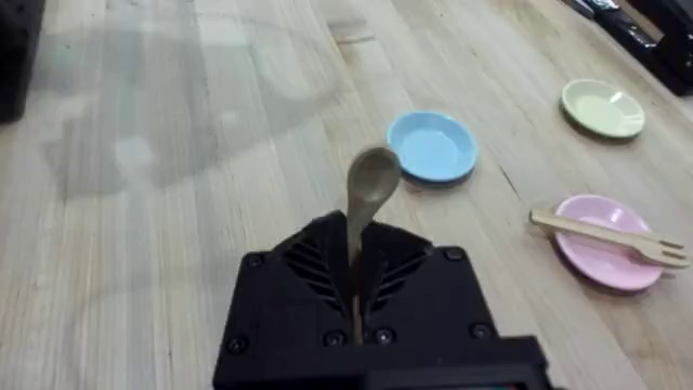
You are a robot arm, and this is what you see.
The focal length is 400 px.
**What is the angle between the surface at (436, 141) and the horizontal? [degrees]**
About 0°

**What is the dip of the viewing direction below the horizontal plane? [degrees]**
About 55°

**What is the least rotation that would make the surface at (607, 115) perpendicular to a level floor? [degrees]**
About 89°

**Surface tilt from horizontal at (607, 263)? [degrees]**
About 8°

